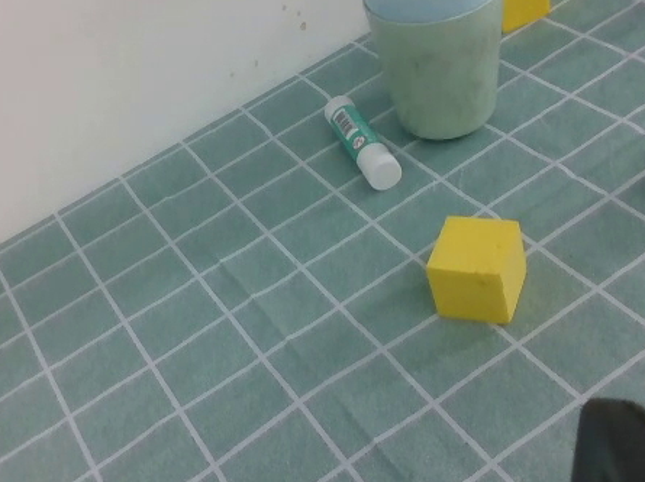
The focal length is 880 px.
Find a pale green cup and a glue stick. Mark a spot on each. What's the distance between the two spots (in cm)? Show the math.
Pale green cup: at (438, 64), depth ≈ 47.4 cm
Glue stick: at (380, 168), depth ≈ 49.9 cm
Gap in the image plane ≈ 6.1 cm
Depth gap = 49.9 − 47.4 = 2.5 cm
Straight-line distance = √(gap in the image plane² + depth gap²) = √(6.1² + 2.5²) = 6.6 cm
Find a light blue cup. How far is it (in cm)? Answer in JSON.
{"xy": [451, 2], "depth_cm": 44.9}
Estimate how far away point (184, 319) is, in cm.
47.6
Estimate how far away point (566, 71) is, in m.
0.544
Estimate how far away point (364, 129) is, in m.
0.525
